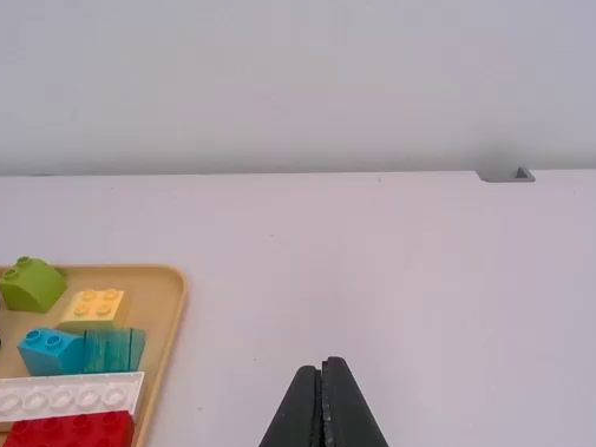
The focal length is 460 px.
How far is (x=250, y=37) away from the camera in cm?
50.6

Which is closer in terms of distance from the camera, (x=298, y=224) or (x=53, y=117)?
(x=298, y=224)

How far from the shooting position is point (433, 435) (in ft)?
0.922

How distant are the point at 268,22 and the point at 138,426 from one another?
0.407 m

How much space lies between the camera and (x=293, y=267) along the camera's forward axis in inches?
16.48

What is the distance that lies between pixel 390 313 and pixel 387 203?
0.169 m

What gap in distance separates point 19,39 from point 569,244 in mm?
611

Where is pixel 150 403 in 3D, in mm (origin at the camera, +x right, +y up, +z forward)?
(-93, -114, 294)

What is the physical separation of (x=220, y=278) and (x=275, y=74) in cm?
25.4

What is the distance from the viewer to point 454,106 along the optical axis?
0.550m

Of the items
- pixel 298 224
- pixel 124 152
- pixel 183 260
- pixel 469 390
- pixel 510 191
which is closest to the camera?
pixel 469 390

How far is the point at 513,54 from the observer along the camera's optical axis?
51.4 cm

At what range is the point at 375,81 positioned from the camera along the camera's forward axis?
53.5cm

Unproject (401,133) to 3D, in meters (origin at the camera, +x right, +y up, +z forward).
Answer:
(0.130, 0.112, 0.570)

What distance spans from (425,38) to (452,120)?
4.25 inches

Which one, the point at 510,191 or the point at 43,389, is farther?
the point at 510,191

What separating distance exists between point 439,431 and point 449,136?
1.273 feet

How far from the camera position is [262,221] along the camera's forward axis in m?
0.481

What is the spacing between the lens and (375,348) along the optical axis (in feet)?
1.114

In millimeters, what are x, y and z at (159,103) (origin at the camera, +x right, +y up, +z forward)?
(-162, 141, 547)

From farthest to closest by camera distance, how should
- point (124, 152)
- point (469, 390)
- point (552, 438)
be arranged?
1. point (124, 152)
2. point (469, 390)
3. point (552, 438)

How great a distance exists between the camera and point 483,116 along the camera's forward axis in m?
0.556
